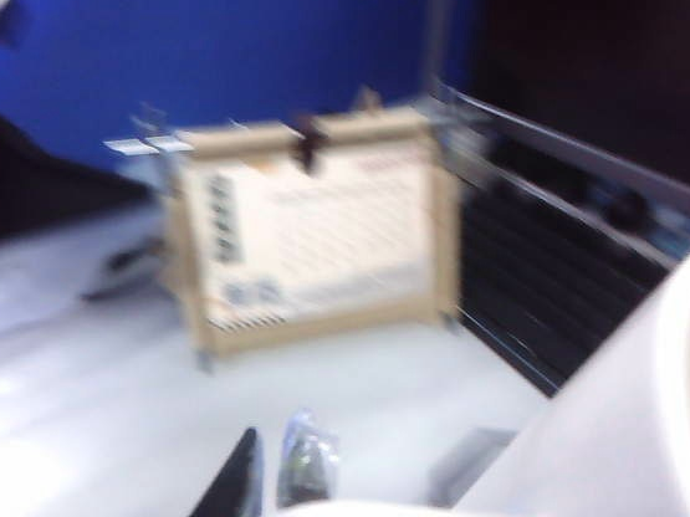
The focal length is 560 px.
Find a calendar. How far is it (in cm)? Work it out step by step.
Position in the image: (318, 231)
Opposite edges: (298, 133), (328, 333)
Size in the image = sqrt((328 - 298)^2 + (333 - 133)^2) = 202 px
Real size: about 14.8 cm
Depth = focal length * real size / size in the image = 560 * 14.8 / 202 = 41.0 cm
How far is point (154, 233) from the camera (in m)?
0.51
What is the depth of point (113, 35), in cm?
49.8
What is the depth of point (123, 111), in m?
0.54
